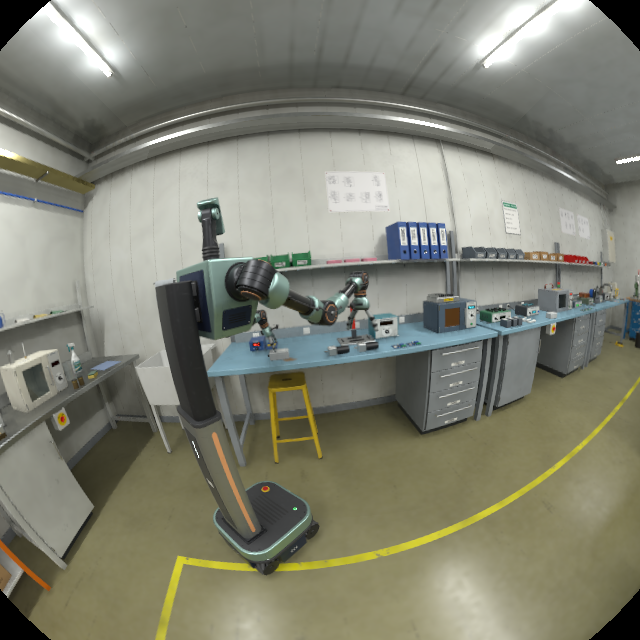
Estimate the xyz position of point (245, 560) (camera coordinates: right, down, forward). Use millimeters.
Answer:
(-374, 1208, 814)

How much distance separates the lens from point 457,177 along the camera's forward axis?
2188mm

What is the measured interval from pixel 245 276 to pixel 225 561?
1.478 meters

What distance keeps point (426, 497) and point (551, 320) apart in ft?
6.772

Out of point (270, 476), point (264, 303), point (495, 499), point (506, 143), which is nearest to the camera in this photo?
point (264, 303)

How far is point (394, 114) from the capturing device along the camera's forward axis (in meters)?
1.994

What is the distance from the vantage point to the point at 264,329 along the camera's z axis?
5.154 feet

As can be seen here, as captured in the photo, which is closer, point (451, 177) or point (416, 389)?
point (416, 389)

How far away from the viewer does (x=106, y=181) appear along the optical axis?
176.5cm

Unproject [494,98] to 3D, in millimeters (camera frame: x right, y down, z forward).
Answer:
(2038, -2587, 1600)

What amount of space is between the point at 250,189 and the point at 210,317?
1778 millimetres

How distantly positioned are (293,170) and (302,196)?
0.915 feet

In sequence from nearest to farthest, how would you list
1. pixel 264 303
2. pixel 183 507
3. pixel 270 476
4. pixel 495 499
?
pixel 264 303 < pixel 495 499 < pixel 183 507 < pixel 270 476

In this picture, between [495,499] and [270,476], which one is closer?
[495,499]

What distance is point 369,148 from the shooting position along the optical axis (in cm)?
205.2

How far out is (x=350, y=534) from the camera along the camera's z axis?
1.056 meters

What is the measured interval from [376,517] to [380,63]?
11.879ft

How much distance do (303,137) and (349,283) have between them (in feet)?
6.039

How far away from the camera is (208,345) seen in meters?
2.157

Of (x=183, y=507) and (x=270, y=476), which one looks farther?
(x=270, y=476)

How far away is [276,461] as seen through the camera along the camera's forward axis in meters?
1.740

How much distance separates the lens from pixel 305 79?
170.3 cm

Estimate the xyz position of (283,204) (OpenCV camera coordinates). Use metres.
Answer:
(-0.327, -1.033, 2.079)
